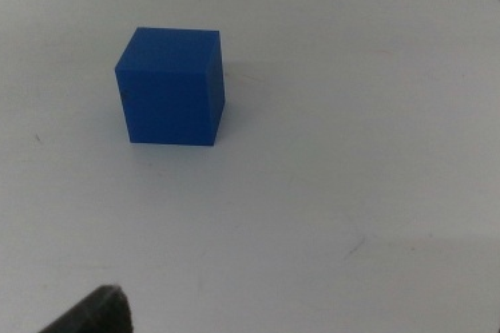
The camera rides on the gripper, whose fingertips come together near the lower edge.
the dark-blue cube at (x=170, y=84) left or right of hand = left
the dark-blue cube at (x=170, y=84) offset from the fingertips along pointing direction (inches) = 9.2
